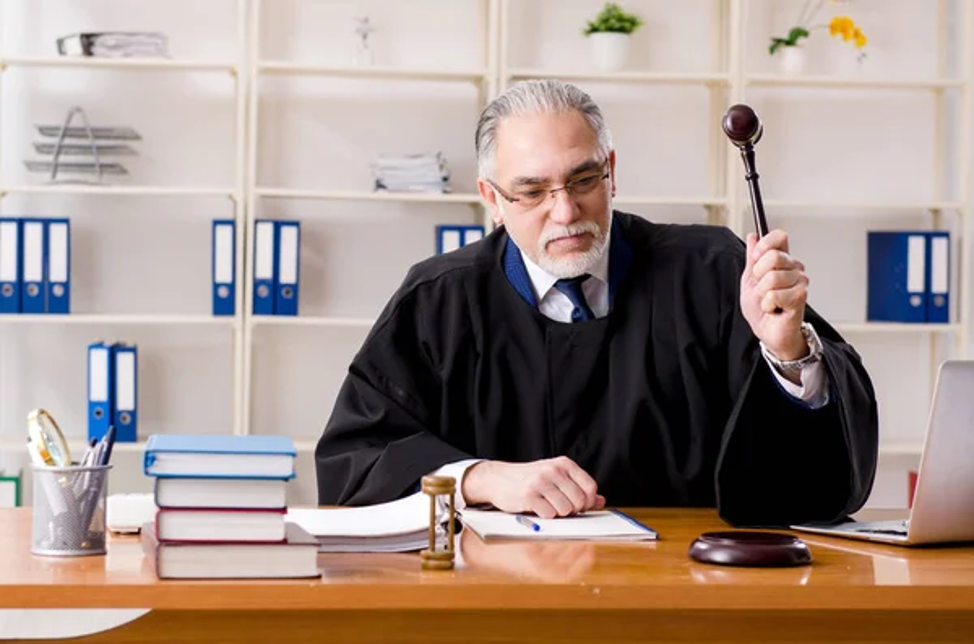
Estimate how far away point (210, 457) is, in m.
3.05
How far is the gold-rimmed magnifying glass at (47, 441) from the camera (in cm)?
349.3
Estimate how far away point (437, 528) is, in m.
3.19
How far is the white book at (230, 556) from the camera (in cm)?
300.8
